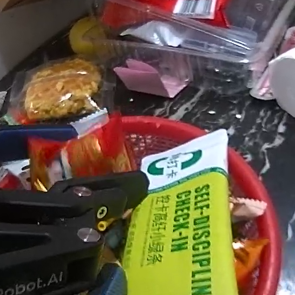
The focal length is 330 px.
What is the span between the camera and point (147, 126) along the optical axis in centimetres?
21.6

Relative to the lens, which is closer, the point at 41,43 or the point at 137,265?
the point at 137,265

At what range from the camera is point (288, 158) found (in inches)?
9.60

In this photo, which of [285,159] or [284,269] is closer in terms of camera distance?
[284,269]

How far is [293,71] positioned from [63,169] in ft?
0.630

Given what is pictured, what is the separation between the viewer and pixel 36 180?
0.516 ft

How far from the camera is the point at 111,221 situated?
0.143 meters

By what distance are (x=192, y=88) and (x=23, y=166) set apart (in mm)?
190

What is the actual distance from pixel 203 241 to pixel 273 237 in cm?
4.1

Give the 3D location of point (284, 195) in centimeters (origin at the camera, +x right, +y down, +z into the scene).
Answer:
(9.8, 3.4, 22.2)

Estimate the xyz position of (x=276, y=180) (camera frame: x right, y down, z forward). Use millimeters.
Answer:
(95, 23, 233)

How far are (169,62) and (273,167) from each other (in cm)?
13.8

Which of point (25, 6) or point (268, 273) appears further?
point (25, 6)

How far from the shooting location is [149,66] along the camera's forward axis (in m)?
0.294

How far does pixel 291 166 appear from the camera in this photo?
0.780 feet

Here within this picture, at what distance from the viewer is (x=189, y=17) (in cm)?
30.6

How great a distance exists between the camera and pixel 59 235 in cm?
9.1
